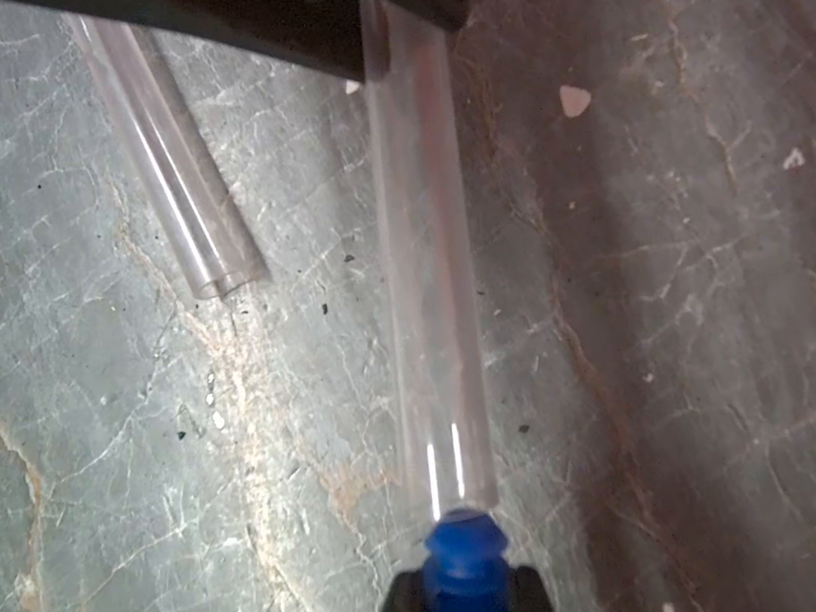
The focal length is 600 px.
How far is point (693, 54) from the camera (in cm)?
16.6
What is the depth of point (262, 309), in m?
0.17
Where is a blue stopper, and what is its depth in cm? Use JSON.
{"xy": [466, 574], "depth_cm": 8.9}
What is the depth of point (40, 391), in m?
0.17
